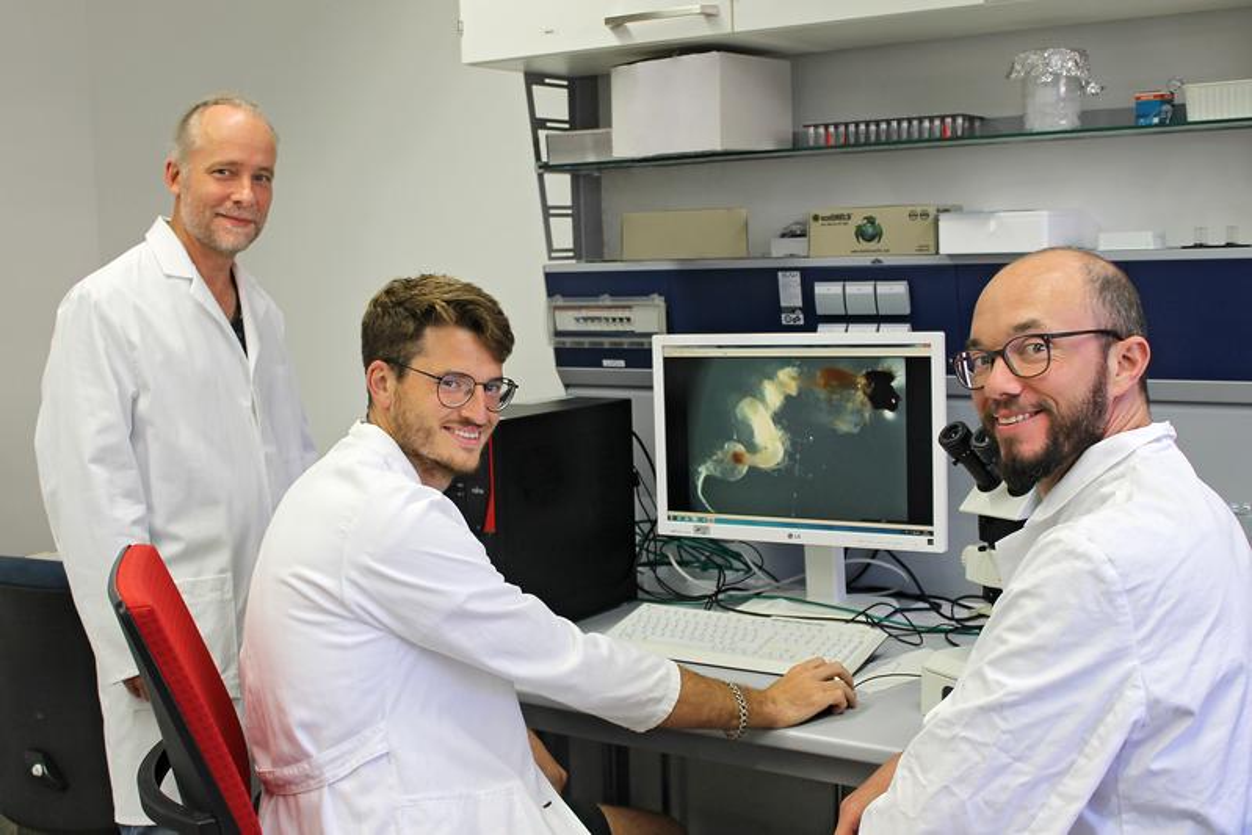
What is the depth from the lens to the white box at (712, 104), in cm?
240.2
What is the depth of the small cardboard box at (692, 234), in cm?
266.4
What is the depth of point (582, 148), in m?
2.613
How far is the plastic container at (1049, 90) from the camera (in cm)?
220.1
